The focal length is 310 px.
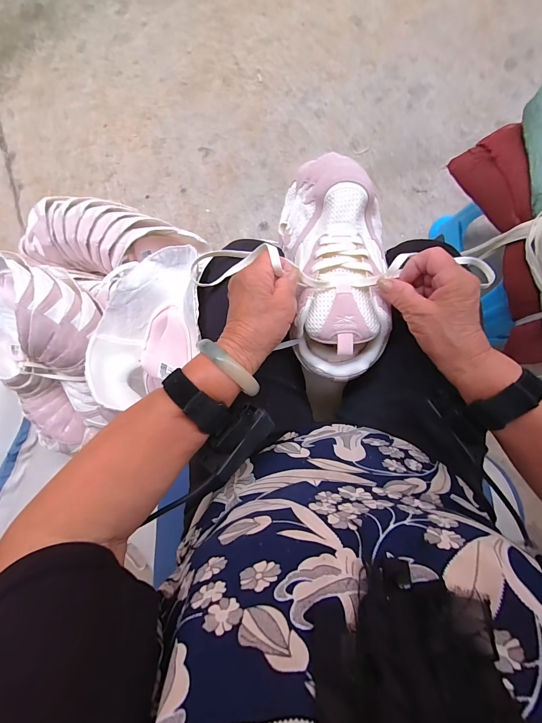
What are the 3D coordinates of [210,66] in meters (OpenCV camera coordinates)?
(-0.154, -0.748, 0.791)

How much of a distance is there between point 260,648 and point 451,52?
1138 mm

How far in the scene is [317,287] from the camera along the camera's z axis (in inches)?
12.39

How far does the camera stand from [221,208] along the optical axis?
2.557 ft

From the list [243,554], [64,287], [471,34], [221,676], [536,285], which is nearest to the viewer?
[221,676]

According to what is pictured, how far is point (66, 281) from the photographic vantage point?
564 millimetres

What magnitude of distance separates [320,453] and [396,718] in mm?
188

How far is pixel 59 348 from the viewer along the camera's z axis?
1.765 feet

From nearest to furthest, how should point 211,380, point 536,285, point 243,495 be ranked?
point 211,380, point 243,495, point 536,285

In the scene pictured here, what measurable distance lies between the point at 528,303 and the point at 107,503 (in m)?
0.576

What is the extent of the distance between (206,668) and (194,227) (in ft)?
2.700

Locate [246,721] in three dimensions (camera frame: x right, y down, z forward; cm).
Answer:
(-1.0, 15.0, 13.0)

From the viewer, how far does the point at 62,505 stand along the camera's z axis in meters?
0.209

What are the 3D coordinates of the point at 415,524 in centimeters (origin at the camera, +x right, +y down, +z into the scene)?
(10.3, 11.7, 22.3)

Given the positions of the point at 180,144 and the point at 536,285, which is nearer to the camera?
the point at 536,285

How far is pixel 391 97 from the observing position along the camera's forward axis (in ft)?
2.472

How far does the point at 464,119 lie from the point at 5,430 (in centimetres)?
139.8

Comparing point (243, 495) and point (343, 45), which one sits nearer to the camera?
point (243, 495)

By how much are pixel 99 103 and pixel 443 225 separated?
2.998 ft

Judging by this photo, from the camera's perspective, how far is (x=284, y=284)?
293mm

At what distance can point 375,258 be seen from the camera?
1.097 ft

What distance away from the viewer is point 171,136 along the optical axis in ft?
2.613

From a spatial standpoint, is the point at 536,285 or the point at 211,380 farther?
the point at 536,285
